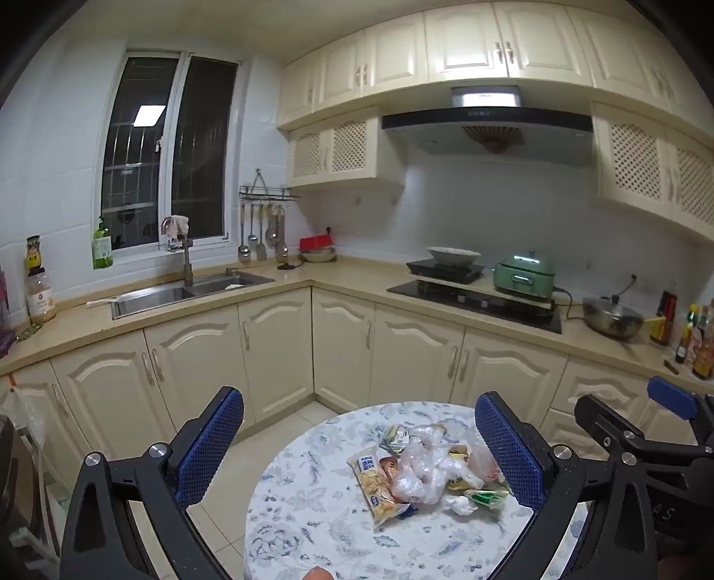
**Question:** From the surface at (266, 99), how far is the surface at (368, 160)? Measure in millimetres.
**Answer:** 956

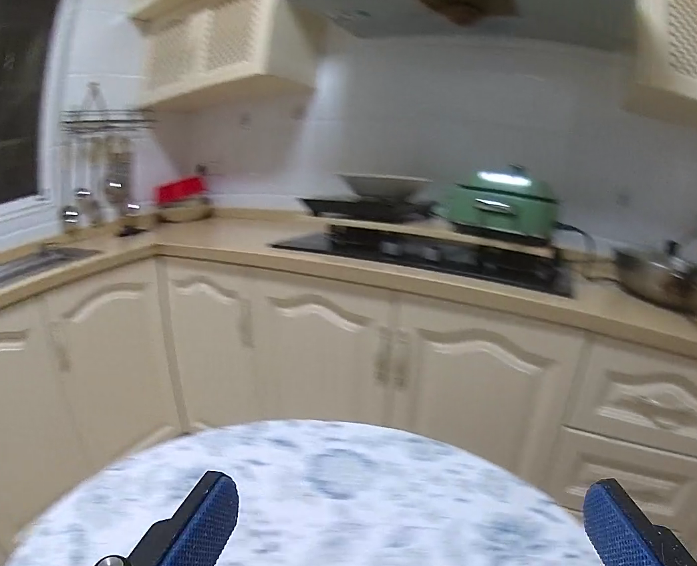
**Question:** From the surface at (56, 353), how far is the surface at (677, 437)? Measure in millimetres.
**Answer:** 1590

